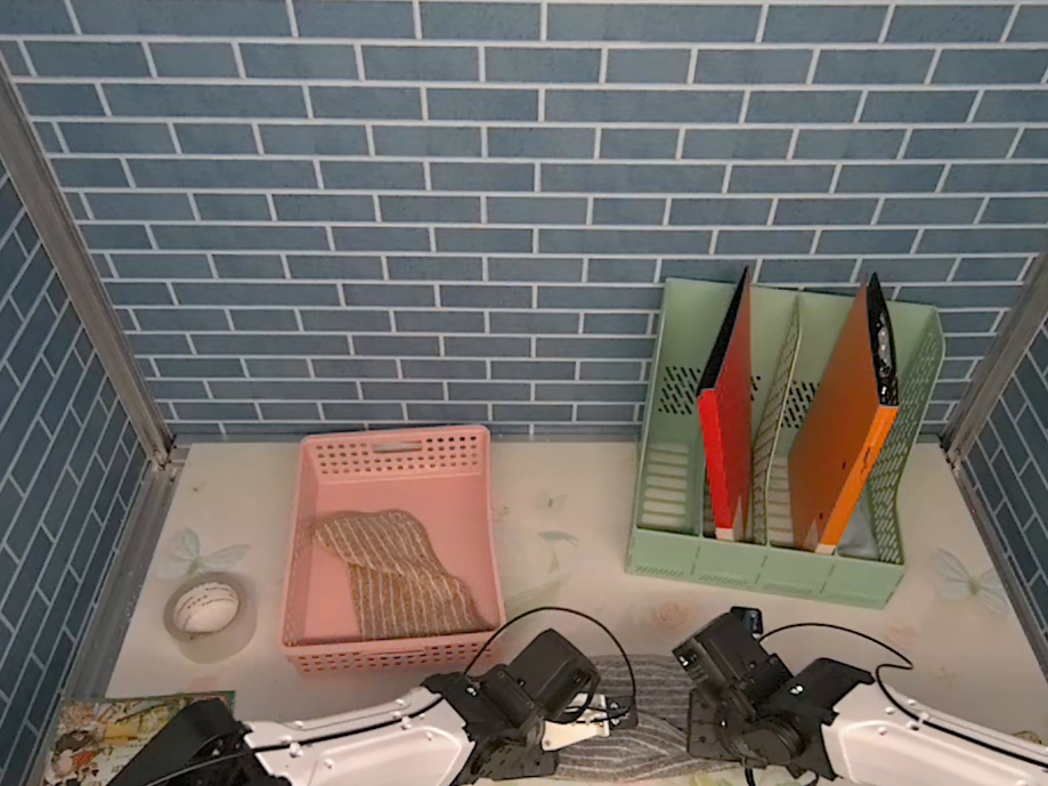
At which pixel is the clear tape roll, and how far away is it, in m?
(210, 613), 1.037 m
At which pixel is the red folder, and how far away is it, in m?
(729, 404), 0.889 m
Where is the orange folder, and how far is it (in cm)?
(846, 426), 84.8 cm
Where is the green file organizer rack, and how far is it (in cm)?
(671, 535), 102.8 cm
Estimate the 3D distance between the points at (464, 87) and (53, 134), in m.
0.457
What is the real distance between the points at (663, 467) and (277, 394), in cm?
56.3
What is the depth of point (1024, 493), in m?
1.123
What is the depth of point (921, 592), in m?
1.080
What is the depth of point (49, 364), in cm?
99.5
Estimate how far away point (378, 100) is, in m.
0.894
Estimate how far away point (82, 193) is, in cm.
97.4
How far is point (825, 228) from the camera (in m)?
1.008
